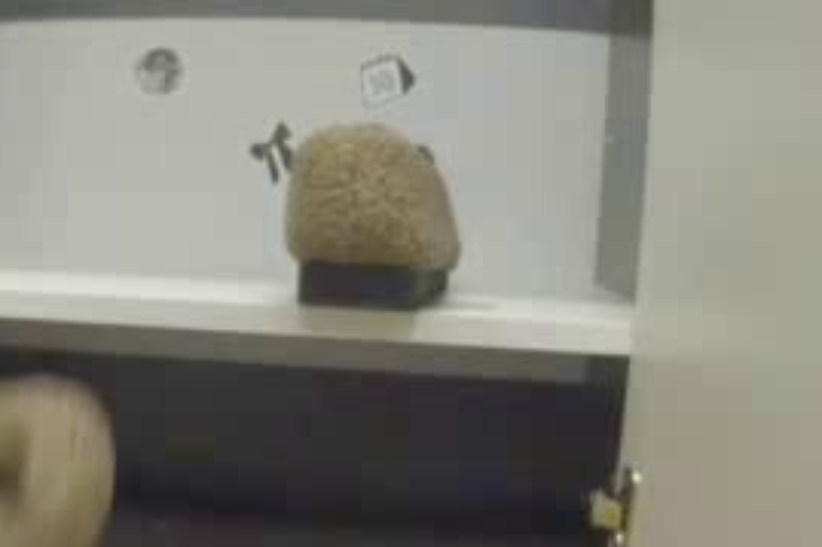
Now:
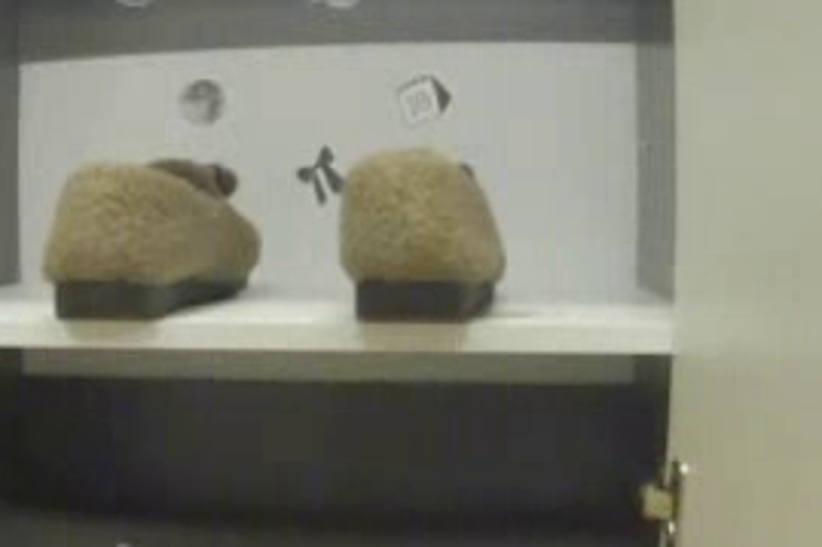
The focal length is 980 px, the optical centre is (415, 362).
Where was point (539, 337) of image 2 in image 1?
[490, 331]
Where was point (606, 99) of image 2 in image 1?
[575, 89]
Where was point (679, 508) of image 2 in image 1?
[629, 518]
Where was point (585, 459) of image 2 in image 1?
[528, 463]
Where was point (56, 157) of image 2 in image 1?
[3, 121]
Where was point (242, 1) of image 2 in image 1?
out of view
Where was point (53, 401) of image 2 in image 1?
out of view
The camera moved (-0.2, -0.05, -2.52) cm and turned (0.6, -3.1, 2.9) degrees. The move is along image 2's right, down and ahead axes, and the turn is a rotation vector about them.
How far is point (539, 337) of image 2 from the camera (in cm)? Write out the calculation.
Same point in image 1: (490, 331)
Lens distortion: small
Without the rotation = (490, 331) rotated by (-0.6, 3.1, -2.9) degrees = (542, 336)
Parallax in x = 542 - 539 = 3 px, too small to triangulate
Estimated depth ~ 45.0 cm
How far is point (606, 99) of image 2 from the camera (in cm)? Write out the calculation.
Same point in image 1: (575, 89)
Lens distortion: too large to triangulate
Estimated depth ~ 70.7 cm
